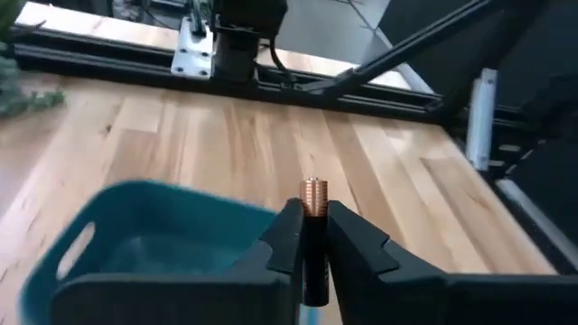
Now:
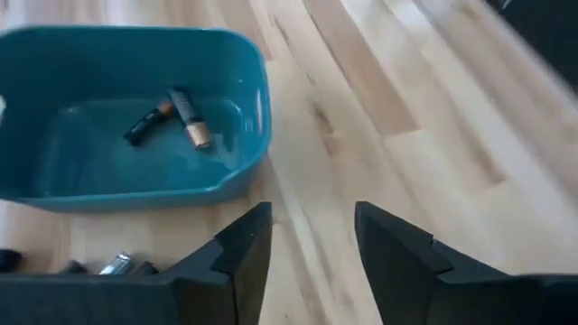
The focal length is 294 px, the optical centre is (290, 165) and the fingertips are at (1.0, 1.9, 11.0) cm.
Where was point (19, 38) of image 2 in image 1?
[130, 188]
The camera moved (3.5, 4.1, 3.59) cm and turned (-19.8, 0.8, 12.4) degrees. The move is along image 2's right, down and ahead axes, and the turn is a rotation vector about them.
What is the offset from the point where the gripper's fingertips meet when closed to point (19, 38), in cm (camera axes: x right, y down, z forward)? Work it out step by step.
Same point in image 1: (130, 188)
Lens distortion: small
Without the rotation = (130, 188) rotated by (19.8, -0.8, -12.4) degrees = (120, 121)
Shift in x = 120 - 19 = 101 px
Pixels from centre = 120 - 290 = -170 px
Depth = (focal length * move right - pixels from centre * move ahead) / shift = (294 * 3.5 - (-170) * 3.59) / 101 = (1029 - (-610.3)) / 101 = 1639.3 / 101 = 16.2 cm
Right of the camera ~ -15.2 cm
Down from the camera ~ -7.1 cm
Offset = (right, down, depth) - fingertips = (-15.2, -7.1, 16.2) - (1.0, 1.9, 11.0) = (-16.2, -9.0, 5.2) cm
Between the fingers? no
